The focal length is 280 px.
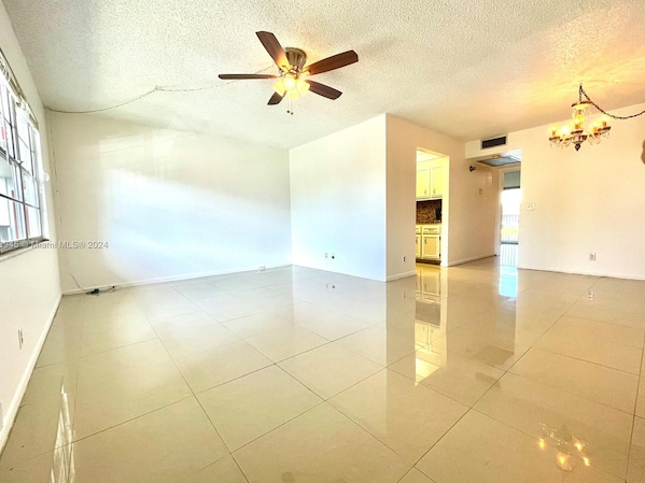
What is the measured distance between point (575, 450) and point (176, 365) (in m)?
2.31

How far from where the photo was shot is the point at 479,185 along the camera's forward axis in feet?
22.0

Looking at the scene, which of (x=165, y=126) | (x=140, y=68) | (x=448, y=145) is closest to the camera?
(x=140, y=68)

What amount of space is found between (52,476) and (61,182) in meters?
4.25

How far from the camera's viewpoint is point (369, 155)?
468 cm

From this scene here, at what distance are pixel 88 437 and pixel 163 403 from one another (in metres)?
0.34

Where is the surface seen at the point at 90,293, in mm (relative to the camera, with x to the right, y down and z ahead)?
(-3463, 775, 4051)

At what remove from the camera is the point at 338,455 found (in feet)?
3.98

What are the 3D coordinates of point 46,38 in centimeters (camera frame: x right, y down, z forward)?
(-240, -177, 237)

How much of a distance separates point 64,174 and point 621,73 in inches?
285

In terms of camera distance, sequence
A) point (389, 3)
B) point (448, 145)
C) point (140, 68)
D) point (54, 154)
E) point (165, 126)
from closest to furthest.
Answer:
point (389, 3) → point (140, 68) → point (54, 154) → point (165, 126) → point (448, 145)

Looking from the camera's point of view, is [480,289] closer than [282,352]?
No

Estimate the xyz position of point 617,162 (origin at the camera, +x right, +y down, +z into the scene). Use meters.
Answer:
(4.65, -1.23, 4.56)

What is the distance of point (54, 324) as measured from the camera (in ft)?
9.20

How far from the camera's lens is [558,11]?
2307mm

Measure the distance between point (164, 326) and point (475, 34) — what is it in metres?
4.01

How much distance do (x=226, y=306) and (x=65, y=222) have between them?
2.82m

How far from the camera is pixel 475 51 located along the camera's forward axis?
2.77 meters

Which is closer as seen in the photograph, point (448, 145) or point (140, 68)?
point (140, 68)

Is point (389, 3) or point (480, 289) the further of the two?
point (480, 289)

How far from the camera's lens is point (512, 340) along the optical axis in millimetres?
2359

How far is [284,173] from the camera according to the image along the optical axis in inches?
249

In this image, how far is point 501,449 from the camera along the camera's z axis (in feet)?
4.09
